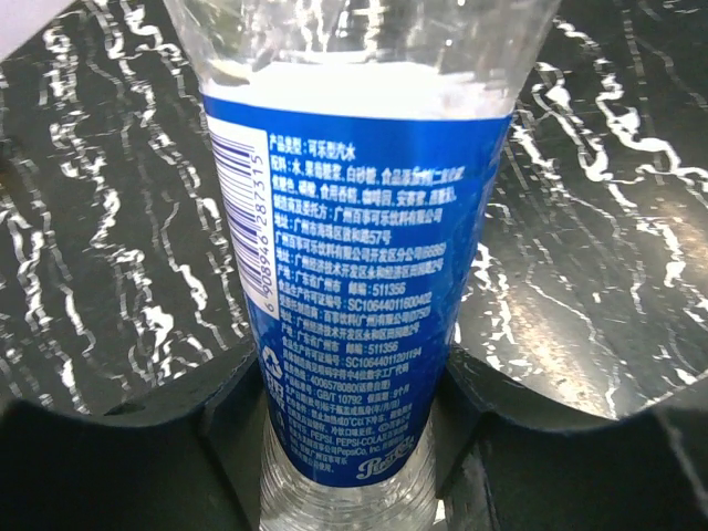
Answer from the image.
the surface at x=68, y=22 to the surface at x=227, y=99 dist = 25.0 inches
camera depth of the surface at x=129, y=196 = 18.6 inches
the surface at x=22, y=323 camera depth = 19.1 inches
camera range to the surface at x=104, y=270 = 18.5 inches
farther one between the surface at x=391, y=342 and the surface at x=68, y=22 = the surface at x=68, y=22
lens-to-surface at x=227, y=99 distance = 2.5 inches
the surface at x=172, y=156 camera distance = 18.4 inches
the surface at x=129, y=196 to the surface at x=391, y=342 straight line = 19.0 inches
